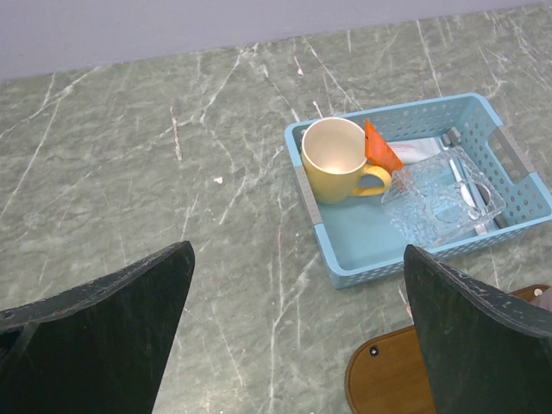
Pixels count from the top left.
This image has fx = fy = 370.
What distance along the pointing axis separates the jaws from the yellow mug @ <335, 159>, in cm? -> 25.6cm ahead.
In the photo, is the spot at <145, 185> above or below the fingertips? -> The spot at <145, 185> appears above the fingertips in the photo.
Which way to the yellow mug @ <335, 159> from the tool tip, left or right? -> Right, I think.
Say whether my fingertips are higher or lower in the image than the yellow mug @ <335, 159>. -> The fingertips are lower in the image.
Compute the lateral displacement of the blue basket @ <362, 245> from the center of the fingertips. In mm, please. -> Should be 71mm to the right.
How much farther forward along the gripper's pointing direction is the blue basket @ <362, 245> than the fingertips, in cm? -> 19.3cm in the pointing direction.
